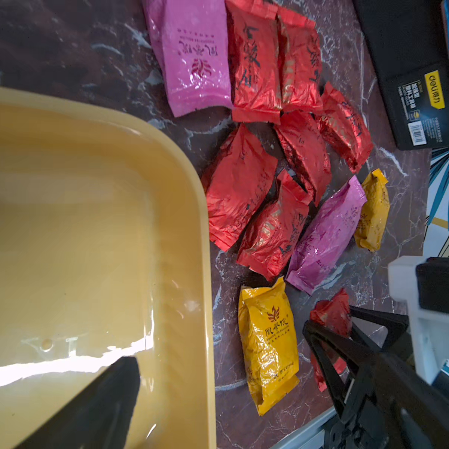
<question>Is the pink sachet at <322, 244> less than 100 millimeters in width?</question>
<answer>yes</answer>
<question>Which is it in the photo: is the red sachet at <238, 178> to the left or to the right of the pink sachet at <322, 244>?</question>
<answer>left</answer>
